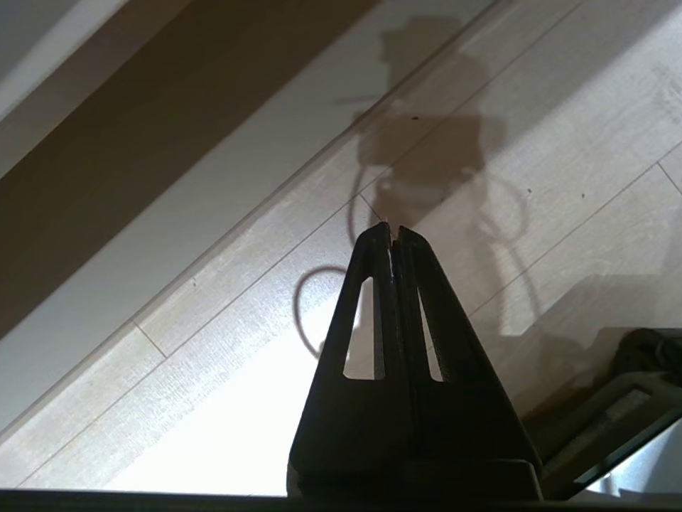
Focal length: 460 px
Input: Estimate how far from the lens the spot at pixel (80, 381) is. I need it in mm. Digits only.
Output: 569
Input: Estimate the camera's range to the spot at pixel (609, 286). I need it in mm. Digits only.
Output: 538
Input: I'd like the distance from the camera to the spot at pixel (501, 89). I need it in mm. Digits only.
Output: 523
Input: How far does the camera sit from the spot at pixel (586, 62)? I need it in mm. Digits only.
Output: 516
Input: Does the gap between the lens and the spot at pixel (424, 201) exceed 400mm? True or false?
Output: true
Input: How far off is the spot at pixel (188, 343) from whoever took this picture? I need it in mm. Digits only.
Output: 560
Input: What's the depth of the spot at pixel (12, 284) in this frame? I need it in mm. Digits only.
Output: 484
